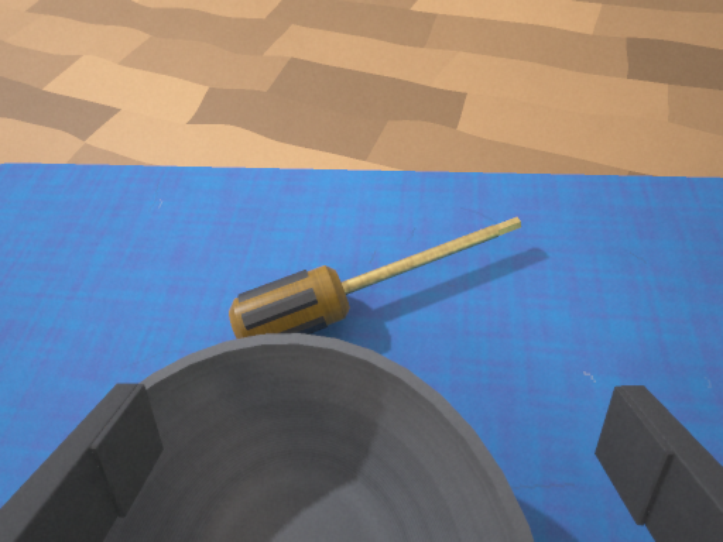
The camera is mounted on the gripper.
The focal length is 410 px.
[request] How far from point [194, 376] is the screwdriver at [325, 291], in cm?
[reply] 5.0 cm.
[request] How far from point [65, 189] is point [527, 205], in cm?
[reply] 22.7 cm.
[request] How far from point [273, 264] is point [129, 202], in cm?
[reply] 8.7 cm.
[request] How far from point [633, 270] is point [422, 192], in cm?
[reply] 8.9 cm.
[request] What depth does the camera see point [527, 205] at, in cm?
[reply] 17.9 cm.
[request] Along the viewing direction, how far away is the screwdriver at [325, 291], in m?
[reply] 0.143 m.
